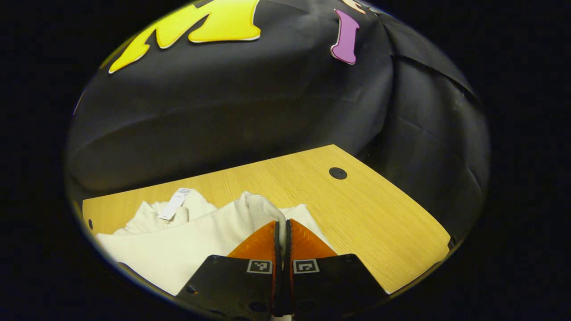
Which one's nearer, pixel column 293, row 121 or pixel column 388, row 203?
pixel column 388, row 203
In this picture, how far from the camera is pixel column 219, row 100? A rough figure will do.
~253 mm
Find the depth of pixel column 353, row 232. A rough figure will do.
~208 mm
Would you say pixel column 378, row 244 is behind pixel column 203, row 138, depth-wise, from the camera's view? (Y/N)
N
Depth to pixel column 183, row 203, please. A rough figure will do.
~227 mm
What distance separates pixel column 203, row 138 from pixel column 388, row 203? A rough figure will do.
~473 mm
